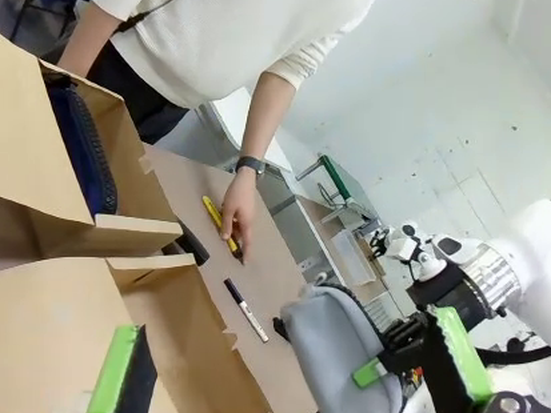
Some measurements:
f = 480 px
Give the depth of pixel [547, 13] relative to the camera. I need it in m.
About 2.77 meters from the camera.
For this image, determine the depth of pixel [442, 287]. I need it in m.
I'd say 0.56 meters.
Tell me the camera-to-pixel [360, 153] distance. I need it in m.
About 3.51 meters from the camera.
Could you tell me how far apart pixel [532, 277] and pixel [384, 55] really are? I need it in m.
2.86 meters or so.
